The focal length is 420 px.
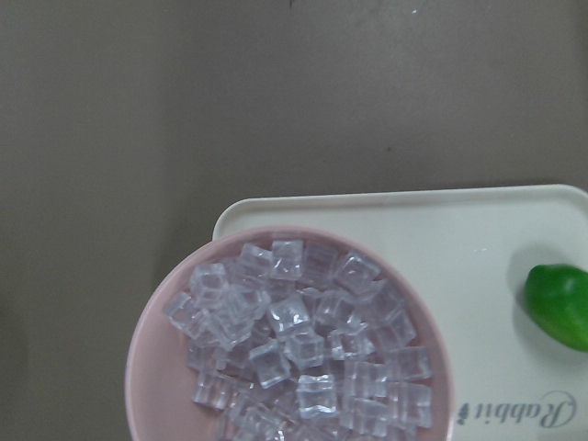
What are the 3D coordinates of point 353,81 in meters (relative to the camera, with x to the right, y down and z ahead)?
(0.050, -0.120, 0.369)

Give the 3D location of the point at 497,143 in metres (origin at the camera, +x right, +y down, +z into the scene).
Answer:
(0.166, -0.062, 0.348)

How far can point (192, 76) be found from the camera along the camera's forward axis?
38.8cm

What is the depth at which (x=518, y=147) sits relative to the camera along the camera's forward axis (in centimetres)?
34.6

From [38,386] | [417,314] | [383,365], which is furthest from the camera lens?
[38,386]

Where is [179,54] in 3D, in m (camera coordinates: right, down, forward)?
(-0.107, -0.152, 0.392)

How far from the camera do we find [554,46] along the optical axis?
0.35m

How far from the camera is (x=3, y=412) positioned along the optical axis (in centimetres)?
38.6

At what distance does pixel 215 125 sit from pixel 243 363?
206mm

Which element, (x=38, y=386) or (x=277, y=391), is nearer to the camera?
(x=277, y=391)

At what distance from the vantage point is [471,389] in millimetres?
333

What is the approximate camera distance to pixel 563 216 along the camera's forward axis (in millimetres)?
335

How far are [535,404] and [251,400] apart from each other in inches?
8.56

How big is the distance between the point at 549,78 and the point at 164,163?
13.21 inches

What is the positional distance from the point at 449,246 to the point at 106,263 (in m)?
0.30

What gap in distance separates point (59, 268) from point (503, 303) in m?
0.39

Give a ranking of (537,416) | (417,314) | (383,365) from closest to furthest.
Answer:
(417,314) < (383,365) < (537,416)

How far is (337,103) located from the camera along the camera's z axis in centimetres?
36.9

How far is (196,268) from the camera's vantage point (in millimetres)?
284

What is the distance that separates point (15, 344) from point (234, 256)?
25.6 cm

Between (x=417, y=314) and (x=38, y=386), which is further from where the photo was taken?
(x=38, y=386)

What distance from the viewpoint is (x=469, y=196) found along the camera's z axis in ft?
1.14

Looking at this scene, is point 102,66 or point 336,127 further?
point 102,66
